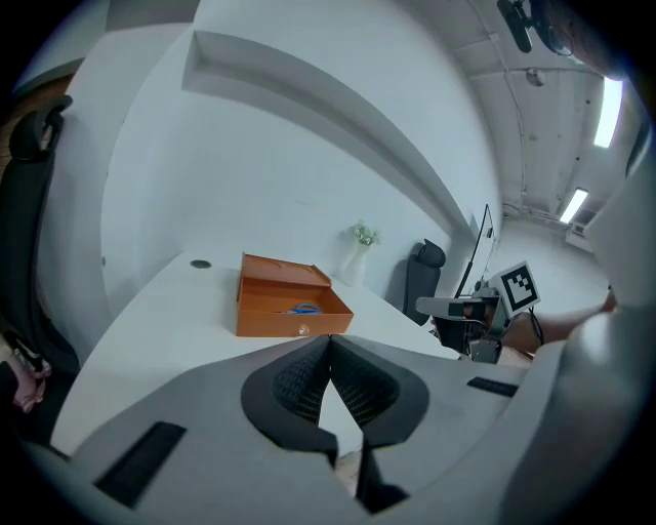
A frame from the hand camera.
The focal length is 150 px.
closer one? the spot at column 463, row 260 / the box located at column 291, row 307 The box located at column 291, row 307
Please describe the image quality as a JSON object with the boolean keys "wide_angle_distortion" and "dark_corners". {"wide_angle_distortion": true, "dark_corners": true}
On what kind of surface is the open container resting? It is resting on a smooth white tabletop.
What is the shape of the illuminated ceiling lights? Long and rectangular
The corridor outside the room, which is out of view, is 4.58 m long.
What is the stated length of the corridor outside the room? 4.58 m
